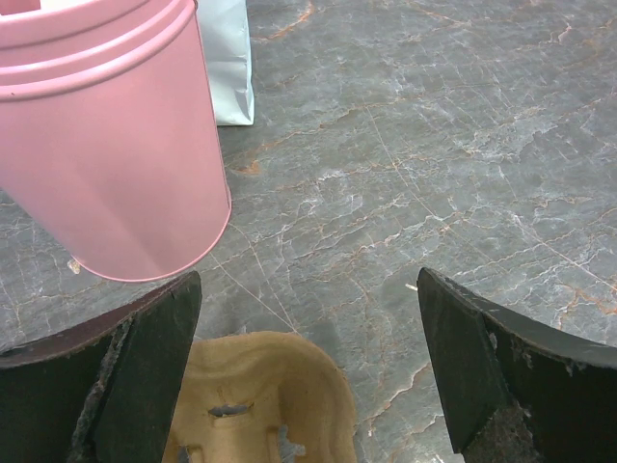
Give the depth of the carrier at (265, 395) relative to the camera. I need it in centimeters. 18.5
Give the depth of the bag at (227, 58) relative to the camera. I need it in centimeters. 23.7
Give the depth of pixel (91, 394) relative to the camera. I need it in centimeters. 7.6
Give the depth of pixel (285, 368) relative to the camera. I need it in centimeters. 16.5
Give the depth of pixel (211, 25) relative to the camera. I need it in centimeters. 21.4
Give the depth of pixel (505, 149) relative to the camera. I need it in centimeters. 30.2
